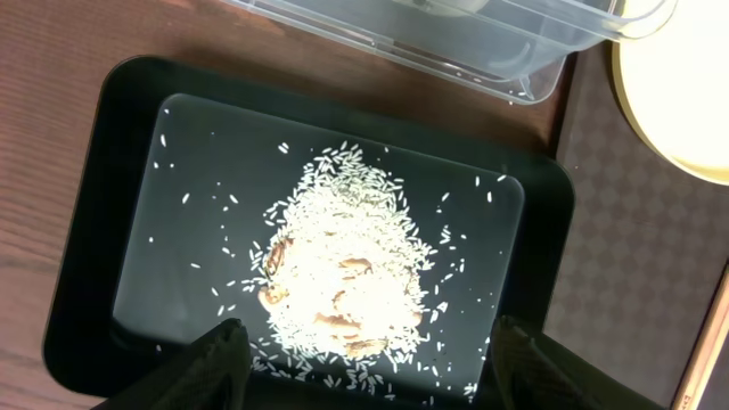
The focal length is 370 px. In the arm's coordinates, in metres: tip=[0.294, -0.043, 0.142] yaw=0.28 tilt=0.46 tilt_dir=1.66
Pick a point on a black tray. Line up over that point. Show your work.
Black tray: pixel (99, 354)
Spot straight below the gripper: (344, 255)
Gap right in the image: about -0.150 m
Gap up in the image: about -0.061 m
Image right, in the arm's axes = (cos(yaw), sin(yaw)) = (cos(0.28), sin(0.28)) = (0.961, 0.276)
Image up, in the arm's axes = (-sin(yaw), cos(yaw)) = (-0.276, 0.961)
Move = gap right * image right + gap up * image up = -0.150 * (0.961, 0.276) + (-0.061) * (-0.276, 0.961) = (-0.127, -0.100) m
Target = tip + move = (0.294, -0.043) + (-0.127, -0.100) = (0.167, -0.143) m
Distance to move = sqrt((-0.127)^2 + (-0.100)^2) = 0.162 m
Lined up already (within 0.02 m)? 0.162 >= 0.02, so no
